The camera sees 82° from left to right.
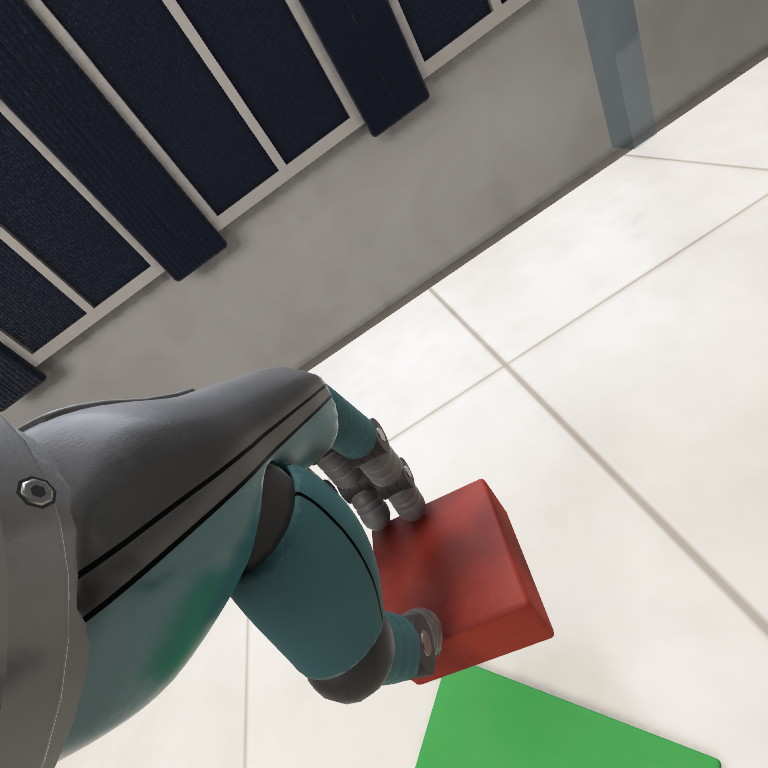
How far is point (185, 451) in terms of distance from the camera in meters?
0.07

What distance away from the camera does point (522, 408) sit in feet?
1.21

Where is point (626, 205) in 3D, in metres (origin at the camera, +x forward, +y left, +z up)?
(0.491, -0.269, 0.198)

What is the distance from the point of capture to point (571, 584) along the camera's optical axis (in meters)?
0.26

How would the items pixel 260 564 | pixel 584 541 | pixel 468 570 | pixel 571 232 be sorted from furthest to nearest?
pixel 571 232
pixel 584 541
pixel 468 570
pixel 260 564

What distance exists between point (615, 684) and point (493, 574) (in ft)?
0.38

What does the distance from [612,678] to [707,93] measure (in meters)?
3.08

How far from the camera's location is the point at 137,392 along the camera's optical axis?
2.44m

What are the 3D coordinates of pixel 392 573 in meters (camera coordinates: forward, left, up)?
(0.189, -0.004, -0.081)

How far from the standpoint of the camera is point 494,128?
218.9 cm

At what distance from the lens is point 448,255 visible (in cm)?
246.7

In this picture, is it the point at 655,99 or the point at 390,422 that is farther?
the point at 655,99

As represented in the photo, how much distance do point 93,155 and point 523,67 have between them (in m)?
1.92

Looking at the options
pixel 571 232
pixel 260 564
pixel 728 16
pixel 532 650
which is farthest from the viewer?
pixel 728 16

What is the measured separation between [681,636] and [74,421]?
26.9cm

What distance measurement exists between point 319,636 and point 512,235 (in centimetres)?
57.8

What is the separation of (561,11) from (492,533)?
264.1 centimetres

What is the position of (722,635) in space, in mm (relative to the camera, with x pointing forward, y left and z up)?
(208, -159, -118)

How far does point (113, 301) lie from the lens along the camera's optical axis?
2046mm

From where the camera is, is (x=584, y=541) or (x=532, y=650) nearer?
(x=532, y=650)

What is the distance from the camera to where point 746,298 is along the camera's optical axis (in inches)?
12.90

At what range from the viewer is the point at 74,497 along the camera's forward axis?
0.06 metres

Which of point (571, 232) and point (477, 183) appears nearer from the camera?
point (571, 232)
